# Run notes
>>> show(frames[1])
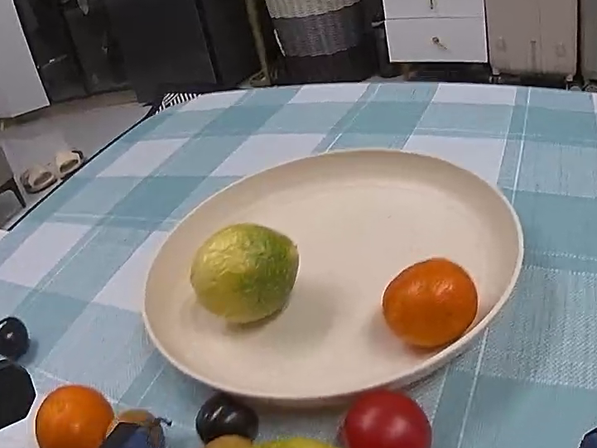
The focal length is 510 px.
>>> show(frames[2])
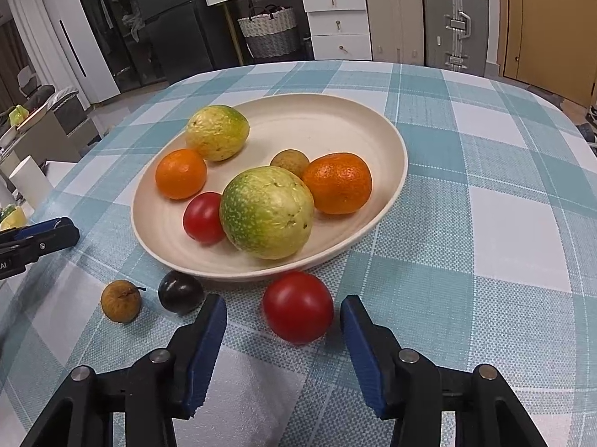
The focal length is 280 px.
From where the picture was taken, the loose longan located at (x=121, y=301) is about 0.147 m away.
